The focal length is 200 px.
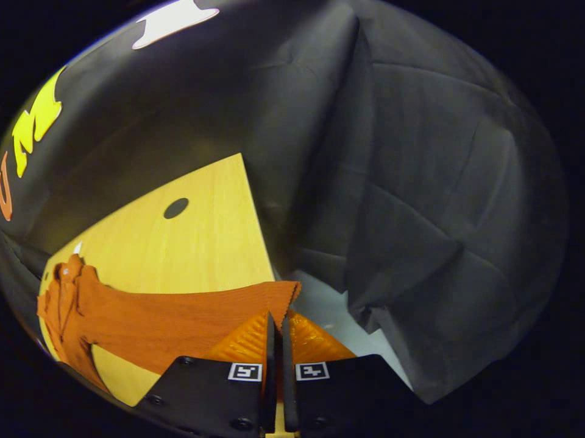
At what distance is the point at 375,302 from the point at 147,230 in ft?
2.48

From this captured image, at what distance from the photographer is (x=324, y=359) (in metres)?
0.07

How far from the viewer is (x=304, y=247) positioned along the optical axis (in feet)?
2.43

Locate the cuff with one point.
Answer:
(277, 298)

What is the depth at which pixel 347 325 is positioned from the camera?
80.7cm

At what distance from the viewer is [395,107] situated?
1.014 feet

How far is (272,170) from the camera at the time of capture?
0.46 metres

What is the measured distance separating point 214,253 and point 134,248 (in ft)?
0.58

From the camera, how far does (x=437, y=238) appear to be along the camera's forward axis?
1.142ft

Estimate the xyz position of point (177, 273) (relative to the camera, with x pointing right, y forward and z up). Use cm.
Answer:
(-13.7, 19.8, -7.4)

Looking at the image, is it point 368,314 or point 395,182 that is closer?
point 395,182

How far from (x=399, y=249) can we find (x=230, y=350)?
0.51m

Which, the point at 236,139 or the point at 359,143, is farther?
the point at 359,143

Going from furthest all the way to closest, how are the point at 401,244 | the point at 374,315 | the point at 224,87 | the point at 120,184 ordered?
the point at 374,315
the point at 401,244
the point at 120,184
the point at 224,87

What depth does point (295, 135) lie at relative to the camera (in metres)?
0.40

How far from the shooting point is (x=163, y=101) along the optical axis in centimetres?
24.6

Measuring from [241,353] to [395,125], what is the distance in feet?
1.56

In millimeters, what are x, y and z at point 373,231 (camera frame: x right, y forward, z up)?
(240, 546, -41)
